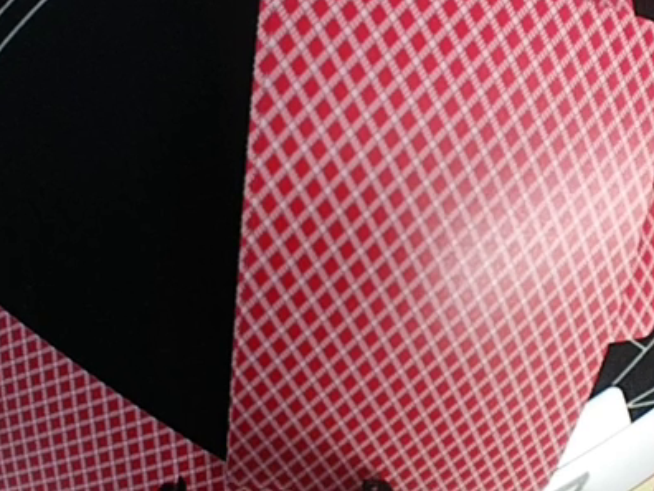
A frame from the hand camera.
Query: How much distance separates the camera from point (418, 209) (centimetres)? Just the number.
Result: 7.9
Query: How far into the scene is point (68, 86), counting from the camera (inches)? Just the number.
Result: 3.7
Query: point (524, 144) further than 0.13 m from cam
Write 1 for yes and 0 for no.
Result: 0
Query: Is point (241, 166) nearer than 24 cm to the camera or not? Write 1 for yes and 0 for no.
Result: 1
